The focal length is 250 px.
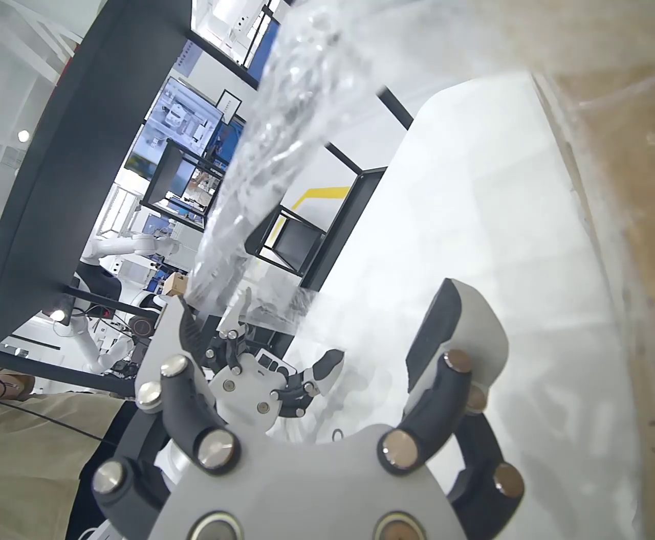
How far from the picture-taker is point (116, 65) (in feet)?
1.214

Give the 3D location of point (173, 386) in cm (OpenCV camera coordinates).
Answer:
(-4.4, 3.5, 7.2)

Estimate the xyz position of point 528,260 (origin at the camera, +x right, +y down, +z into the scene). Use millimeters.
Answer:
(169, -7, 192)

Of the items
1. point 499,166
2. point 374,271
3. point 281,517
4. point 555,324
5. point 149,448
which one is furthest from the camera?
point 374,271

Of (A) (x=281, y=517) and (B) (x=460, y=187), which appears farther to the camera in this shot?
(B) (x=460, y=187)

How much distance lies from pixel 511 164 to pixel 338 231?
0.643 meters

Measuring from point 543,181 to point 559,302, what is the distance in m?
0.110

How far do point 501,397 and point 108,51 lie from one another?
641mm

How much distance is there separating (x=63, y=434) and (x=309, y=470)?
2.483 ft

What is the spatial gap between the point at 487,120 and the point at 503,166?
0.263 feet

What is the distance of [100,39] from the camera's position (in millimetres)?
308

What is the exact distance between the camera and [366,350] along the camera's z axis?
29.2cm

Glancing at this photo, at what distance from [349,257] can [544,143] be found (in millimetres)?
260

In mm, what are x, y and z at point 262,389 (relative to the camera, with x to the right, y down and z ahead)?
(-59, 122, 249)

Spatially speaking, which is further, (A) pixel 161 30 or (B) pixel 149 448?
(A) pixel 161 30

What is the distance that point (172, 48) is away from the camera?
0.544 meters

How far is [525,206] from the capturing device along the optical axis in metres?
0.207

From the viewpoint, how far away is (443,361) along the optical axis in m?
0.070

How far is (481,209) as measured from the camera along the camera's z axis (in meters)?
0.242

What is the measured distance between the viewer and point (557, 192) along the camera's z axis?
7.47 inches

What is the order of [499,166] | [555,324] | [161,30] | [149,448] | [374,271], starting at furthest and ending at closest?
[161,30]
[374,271]
[499,166]
[555,324]
[149,448]

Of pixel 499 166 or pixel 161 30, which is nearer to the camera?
pixel 499 166

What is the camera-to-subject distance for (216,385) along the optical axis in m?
0.243
